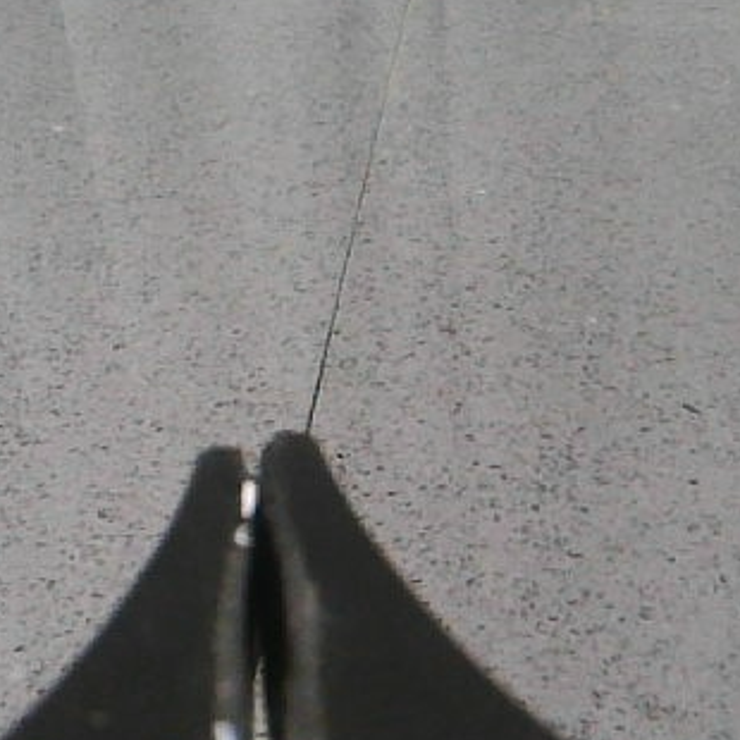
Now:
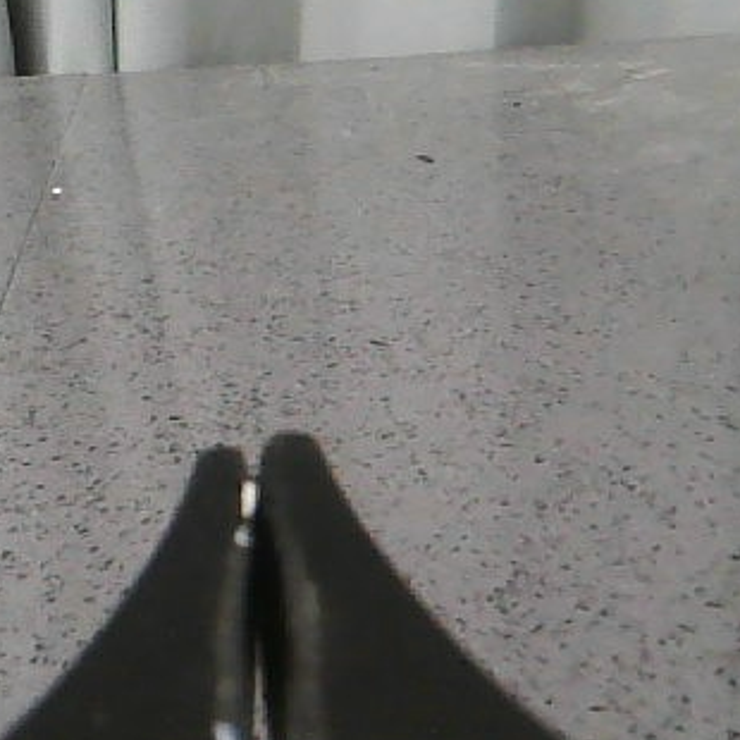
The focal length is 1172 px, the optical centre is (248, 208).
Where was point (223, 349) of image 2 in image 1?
[537, 386]
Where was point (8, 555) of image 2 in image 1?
hidden
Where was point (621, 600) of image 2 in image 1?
out of view
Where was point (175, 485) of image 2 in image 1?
[491, 543]
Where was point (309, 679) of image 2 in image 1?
on the gripper
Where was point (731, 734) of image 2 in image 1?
out of view
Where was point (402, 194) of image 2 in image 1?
[727, 204]
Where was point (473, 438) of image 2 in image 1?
out of view
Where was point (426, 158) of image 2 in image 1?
out of view
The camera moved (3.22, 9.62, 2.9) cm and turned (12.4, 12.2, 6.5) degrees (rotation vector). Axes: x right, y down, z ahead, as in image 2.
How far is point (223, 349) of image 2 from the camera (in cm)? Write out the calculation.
Match in image 1: (537, 386)
Lens distortion: small
Without the rotation = (537, 386) rotated by (-12.4, -12.2, -6.5) degrees = (323, 627)
Shift in y = 627 - 349 = 278 px
Pixels from centre = 627 - 208 = 419 px
Depth = (focal length · move down - pixels from centre · move ahead) / shift = (1172 · 9.62 - 419 · 2.9) / 278 = (11274.64 - 1215.1) / 278 = 10059.54 / 278 = 36.2 cm
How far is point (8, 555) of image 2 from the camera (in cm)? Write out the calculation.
Match in image 1: hidden, so can't triangulate
Estimated depth ≈ 27.5 cm
